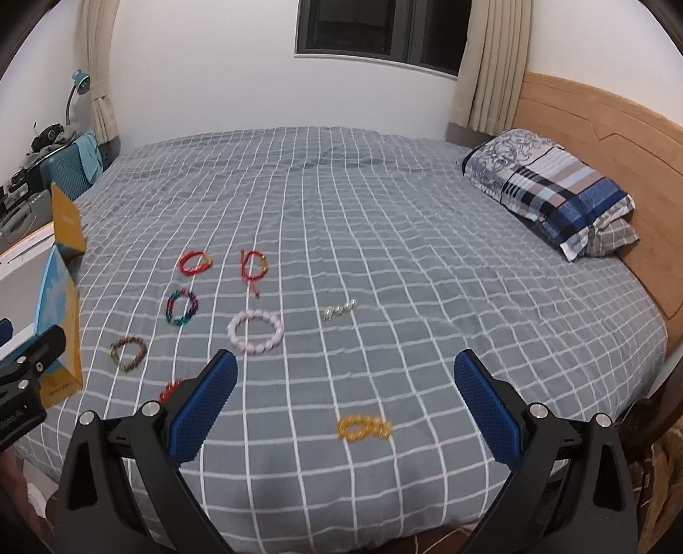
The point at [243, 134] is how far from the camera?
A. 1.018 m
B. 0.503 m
A. 1.018 m
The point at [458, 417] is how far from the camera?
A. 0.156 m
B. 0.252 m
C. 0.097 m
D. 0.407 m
B. 0.252 m
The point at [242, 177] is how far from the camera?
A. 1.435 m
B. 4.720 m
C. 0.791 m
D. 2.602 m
C. 0.791 m
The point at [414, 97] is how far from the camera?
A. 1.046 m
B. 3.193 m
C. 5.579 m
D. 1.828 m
A. 1.046 m
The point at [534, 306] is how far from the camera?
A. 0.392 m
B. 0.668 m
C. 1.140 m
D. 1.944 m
A. 0.392 m
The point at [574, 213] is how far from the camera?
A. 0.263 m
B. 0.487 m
B. 0.487 m
